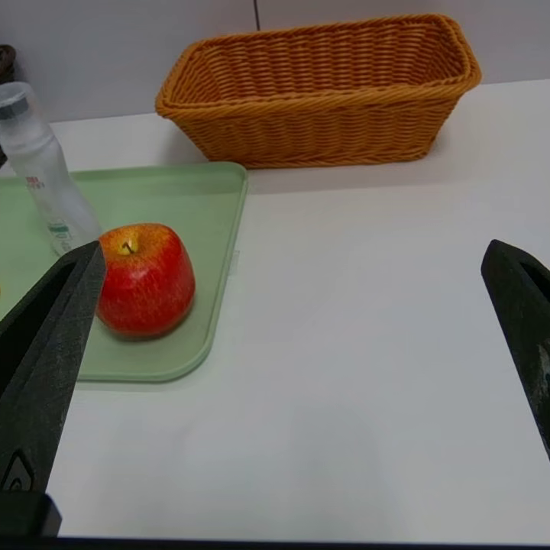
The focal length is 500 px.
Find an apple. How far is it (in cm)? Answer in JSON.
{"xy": [145, 279], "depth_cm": 31.6}
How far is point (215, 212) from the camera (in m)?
0.466
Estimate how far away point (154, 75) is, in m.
0.627
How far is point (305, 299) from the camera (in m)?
0.373
